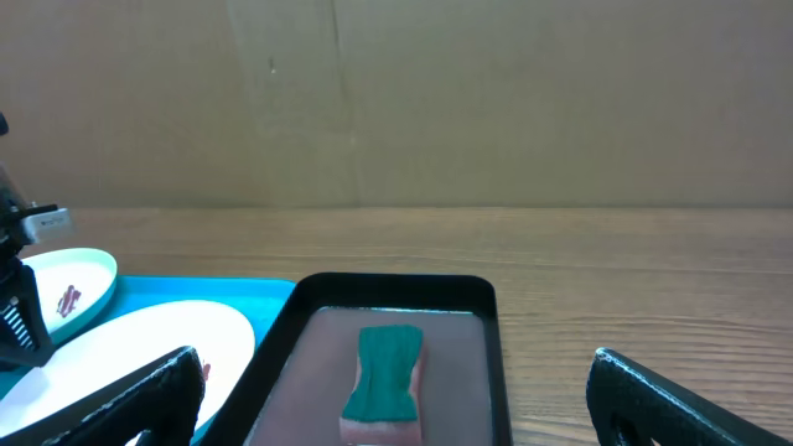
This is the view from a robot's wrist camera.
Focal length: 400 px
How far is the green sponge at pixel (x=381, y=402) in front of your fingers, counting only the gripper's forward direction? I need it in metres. 0.127 m.
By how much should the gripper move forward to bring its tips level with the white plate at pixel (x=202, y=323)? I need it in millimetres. 234 mm.
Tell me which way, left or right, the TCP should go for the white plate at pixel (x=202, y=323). Left.
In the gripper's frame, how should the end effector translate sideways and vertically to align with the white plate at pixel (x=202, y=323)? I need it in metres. 0.183 m to the left and 0.176 m down.
